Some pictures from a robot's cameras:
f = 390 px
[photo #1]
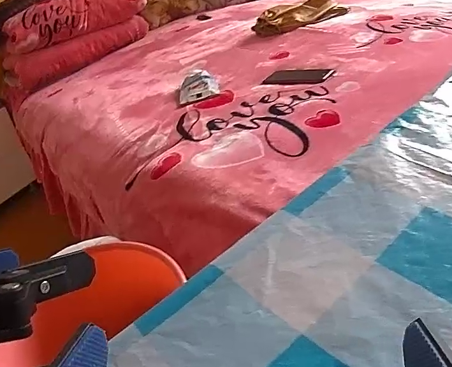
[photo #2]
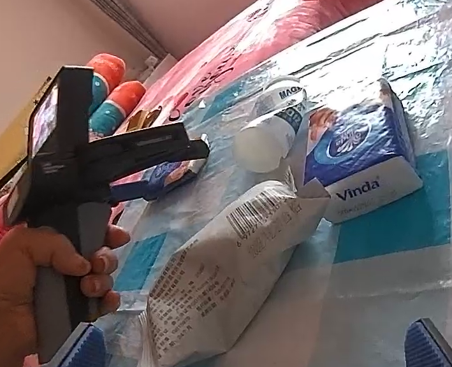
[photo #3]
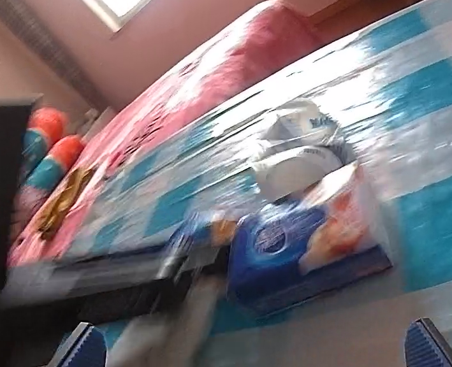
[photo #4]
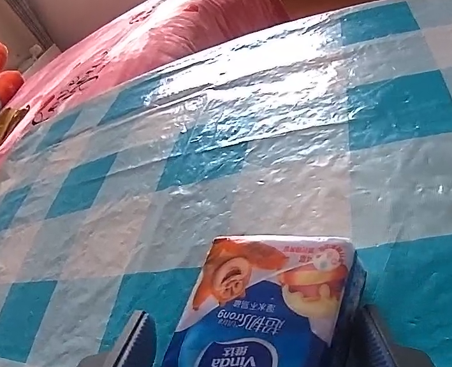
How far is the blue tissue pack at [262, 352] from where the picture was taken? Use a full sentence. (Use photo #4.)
The distance between the lens and the blue tissue pack at [262, 352] is 9.8 centimetres.
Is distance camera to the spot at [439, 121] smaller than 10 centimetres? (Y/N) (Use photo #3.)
N
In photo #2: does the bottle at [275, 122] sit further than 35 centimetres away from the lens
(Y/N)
N
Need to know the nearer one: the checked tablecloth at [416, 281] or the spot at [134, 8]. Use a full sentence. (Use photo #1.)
Comparing the checked tablecloth at [416, 281] with the spot at [134, 8], the nearer to the camera is the checked tablecloth at [416, 281].
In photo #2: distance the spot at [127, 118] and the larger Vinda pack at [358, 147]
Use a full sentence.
Taking depth into account, the spot at [127, 118] and the larger Vinda pack at [358, 147] are 219.1 centimetres apart.
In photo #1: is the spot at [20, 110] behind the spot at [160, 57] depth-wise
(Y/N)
Y
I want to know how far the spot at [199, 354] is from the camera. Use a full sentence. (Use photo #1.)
The spot at [199, 354] is at a depth of 17.1 centimetres.
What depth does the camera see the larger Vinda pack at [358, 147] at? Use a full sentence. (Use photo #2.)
The camera's distance to the larger Vinda pack at [358, 147] comes out to 17.3 centimetres.
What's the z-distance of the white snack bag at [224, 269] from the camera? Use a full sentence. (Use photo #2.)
The camera sees the white snack bag at [224, 269] at a depth of 18.2 centimetres.
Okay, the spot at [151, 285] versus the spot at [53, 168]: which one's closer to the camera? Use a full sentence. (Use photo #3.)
When the spot at [151, 285] and the spot at [53, 168] are compared by distance to the camera, the closer is the spot at [151, 285].
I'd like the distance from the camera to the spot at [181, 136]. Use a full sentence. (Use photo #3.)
The range from the camera to the spot at [181, 136] is 46.9 centimetres.
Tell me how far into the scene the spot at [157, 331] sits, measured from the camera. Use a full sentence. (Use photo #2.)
The spot at [157, 331] lies at roughly 17.9 centimetres from the camera.
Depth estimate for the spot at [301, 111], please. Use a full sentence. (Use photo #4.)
The depth of the spot at [301, 111] is 21.8 centimetres.
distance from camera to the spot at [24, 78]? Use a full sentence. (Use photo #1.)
The distance from the camera to the spot at [24, 78] is 147.8 centimetres.
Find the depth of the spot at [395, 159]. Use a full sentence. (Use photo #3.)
The camera depth at the spot at [395, 159] is 19.8 centimetres.
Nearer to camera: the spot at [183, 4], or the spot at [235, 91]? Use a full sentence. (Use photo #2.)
From the camera's viewpoint, the closer of the spot at [183, 4] and the spot at [235, 91] is the spot at [235, 91].
